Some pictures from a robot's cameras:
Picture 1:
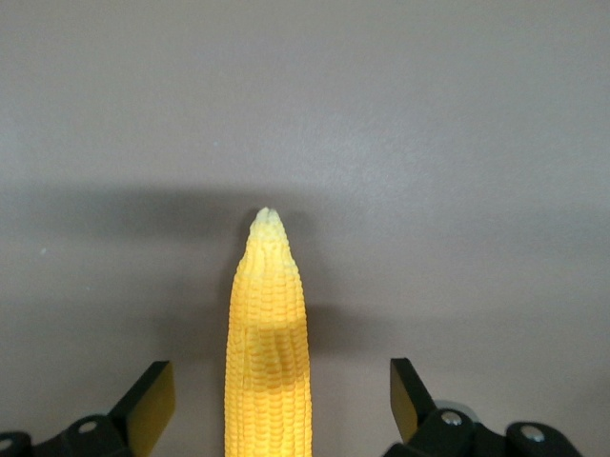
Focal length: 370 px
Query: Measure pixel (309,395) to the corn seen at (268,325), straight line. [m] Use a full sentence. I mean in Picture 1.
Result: The segment joining pixel (309,395) and the corn seen at (268,325) has a length of 0.050 metres.
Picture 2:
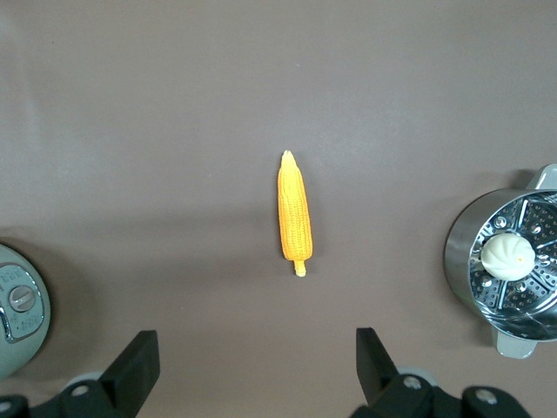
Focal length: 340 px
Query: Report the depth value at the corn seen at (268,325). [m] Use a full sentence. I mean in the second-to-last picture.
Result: The camera's distance to the corn seen at (268,325) comes out to 0.188 metres.
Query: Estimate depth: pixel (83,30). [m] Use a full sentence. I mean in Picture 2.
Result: The camera is separated from pixel (83,30) by 0.551 metres.
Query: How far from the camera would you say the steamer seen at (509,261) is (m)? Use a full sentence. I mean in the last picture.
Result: The camera depth at the steamer seen at (509,261) is 0.537 metres.
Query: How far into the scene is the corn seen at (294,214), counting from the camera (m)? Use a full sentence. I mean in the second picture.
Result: The distance from the camera to the corn seen at (294,214) is 0.538 metres.
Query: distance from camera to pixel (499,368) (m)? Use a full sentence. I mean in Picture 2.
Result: Seen from the camera, pixel (499,368) lies at a depth of 0.603 metres.
